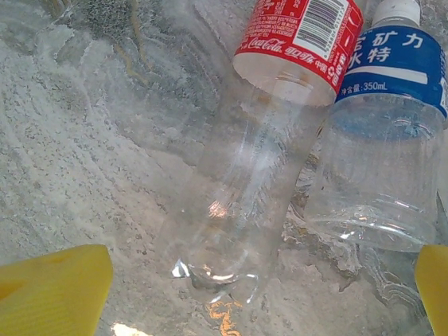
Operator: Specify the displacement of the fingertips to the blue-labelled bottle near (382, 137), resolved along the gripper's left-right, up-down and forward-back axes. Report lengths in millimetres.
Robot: Shift 61 millimeters to the right, 7 millimeters up and 76 millimeters forward.
